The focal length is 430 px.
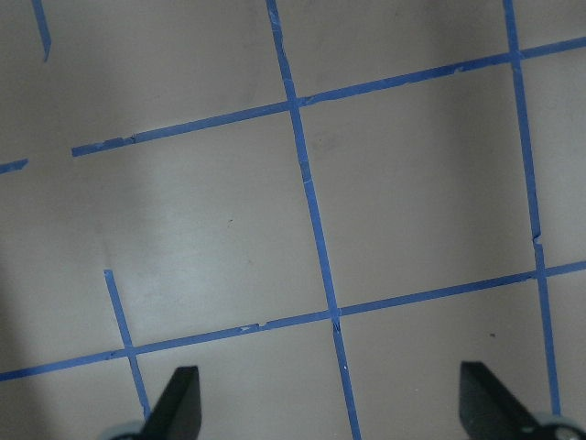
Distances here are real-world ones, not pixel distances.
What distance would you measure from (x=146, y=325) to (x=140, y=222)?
0.404ft

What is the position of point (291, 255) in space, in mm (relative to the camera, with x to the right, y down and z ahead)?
(-4, 40, 484)

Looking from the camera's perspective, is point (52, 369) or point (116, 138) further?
point (52, 369)

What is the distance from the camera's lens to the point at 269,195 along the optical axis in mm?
474

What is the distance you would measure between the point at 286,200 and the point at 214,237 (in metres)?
0.092

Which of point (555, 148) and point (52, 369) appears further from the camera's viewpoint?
point (52, 369)

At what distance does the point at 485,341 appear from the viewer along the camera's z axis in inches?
19.47

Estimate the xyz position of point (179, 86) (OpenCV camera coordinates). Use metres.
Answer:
(-0.124, -0.143, 0.457)

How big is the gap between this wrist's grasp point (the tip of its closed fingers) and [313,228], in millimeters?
322

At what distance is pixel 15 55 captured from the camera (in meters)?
0.456

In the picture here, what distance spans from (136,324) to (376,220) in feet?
0.995

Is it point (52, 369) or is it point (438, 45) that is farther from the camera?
point (52, 369)

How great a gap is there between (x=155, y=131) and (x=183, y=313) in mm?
210

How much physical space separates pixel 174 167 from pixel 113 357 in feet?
0.787

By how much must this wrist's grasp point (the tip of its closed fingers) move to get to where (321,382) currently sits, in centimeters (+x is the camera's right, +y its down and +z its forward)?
(2.0, 13.6, 34.6)

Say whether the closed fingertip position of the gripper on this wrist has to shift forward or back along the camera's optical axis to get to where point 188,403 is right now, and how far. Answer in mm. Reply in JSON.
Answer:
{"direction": "back", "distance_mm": 29}

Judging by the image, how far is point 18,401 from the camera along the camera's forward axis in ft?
1.702

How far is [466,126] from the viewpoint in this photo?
1.501 feet

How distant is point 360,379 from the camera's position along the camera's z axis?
0.505 m

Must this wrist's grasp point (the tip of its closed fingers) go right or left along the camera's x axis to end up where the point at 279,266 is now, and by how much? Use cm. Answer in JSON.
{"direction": "left", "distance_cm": 2.9}

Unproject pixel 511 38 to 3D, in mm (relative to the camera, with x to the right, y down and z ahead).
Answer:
(226, -189, 443)

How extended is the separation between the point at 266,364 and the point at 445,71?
0.384 metres

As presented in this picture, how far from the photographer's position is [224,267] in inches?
19.18

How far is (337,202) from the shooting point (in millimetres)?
473

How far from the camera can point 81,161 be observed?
0.472 metres
